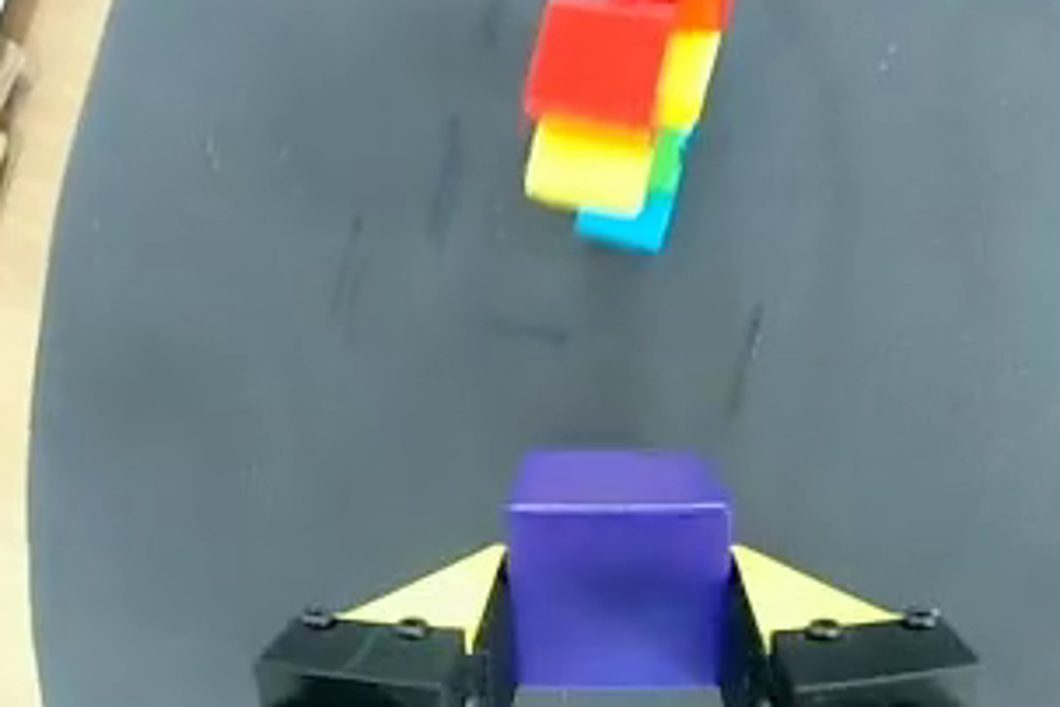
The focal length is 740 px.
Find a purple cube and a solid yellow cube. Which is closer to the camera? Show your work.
Purple cube: pixel (617, 561), depth ≈ 10.0 cm
Solid yellow cube: pixel (585, 166), depth ≈ 19.2 cm
Comparison: 10.0 < 19.2
Closer: purple cube
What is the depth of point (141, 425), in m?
0.299
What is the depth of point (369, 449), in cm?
29.0
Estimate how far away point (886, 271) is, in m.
0.275
